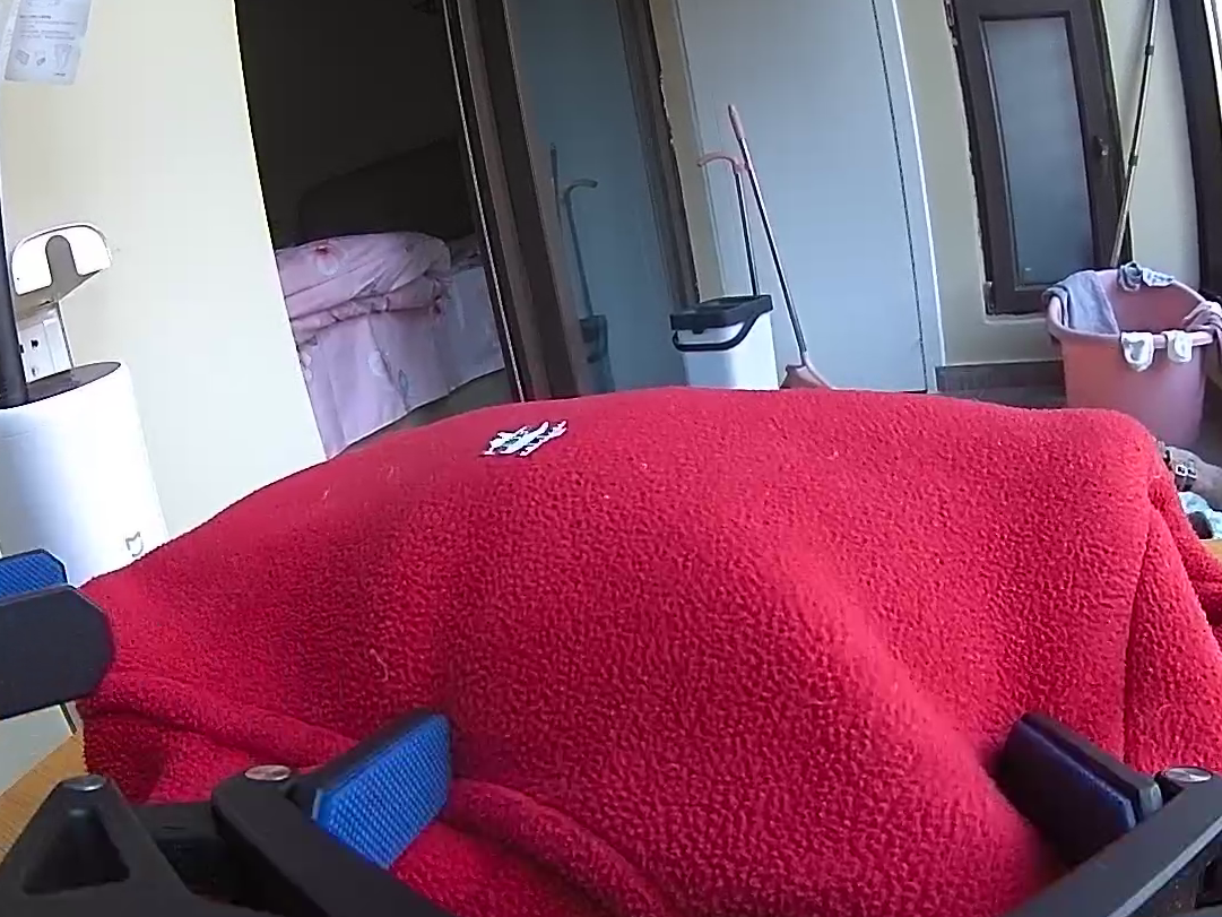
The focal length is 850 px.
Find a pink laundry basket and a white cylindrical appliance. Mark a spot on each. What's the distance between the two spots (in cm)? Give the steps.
Pink laundry basket: at (1160, 392), depth ≈ 161.9 cm
White cylindrical appliance: at (720, 337), depth ≈ 192.4 cm
Offset in the image plane ≈ 94.7 cm
Depth offset = 192.4 - 161.9 = 30.5 cm
Total distance = √(offset in the image plane² + depth offset²) = √(94.7² + 30.5²) = 99.5 cm
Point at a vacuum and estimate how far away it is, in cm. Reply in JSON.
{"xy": [61, 449], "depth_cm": 37.0}
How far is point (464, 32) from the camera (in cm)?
138.7
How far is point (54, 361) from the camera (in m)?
0.55
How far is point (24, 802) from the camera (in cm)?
26.0
